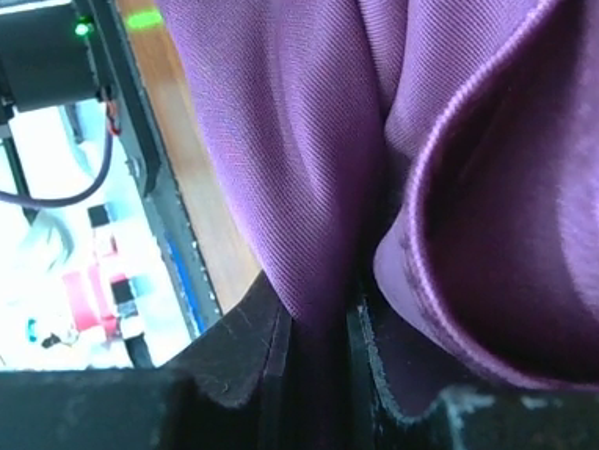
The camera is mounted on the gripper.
### What distance is pixel (359, 127) from the camera at?
10.4 cm

### How much distance separates the camera from pixel (333, 419)?
10.7 cm

### Of pixel (579, 447) and pixel (419, 218), which is a longer way from the camera?
pixel (419, 218)

### Report the depth value at pixel (394, 43).
10.1 cm

### Check whether pixel (535, 317) lies at a greater depth than pixel (88, 69). Write 1 for yes and 0 for no.
0

### Give the 3D distance separating pixel (359, 127) and pixel (579, 447).
7.7 cm

